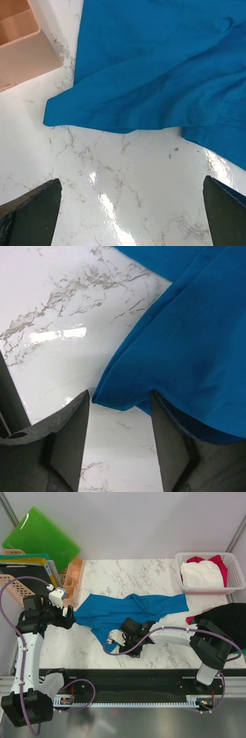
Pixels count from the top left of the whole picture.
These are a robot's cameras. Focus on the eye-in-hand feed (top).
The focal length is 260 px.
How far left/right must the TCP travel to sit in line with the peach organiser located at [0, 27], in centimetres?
left 16cm
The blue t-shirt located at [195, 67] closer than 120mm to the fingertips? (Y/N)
N
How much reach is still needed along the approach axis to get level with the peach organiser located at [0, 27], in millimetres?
237mm
